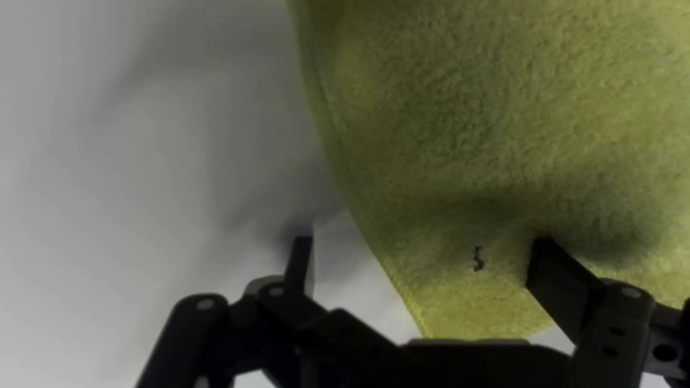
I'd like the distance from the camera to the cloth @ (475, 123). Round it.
5 inches
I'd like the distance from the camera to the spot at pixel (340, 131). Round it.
6 inches
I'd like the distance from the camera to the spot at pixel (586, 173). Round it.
6 inches
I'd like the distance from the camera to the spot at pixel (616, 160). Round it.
6 inches
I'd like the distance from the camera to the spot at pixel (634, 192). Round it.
6 inches
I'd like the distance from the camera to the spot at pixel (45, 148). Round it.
6 inches
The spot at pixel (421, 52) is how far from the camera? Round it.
5 inches
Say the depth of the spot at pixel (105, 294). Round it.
6 inches
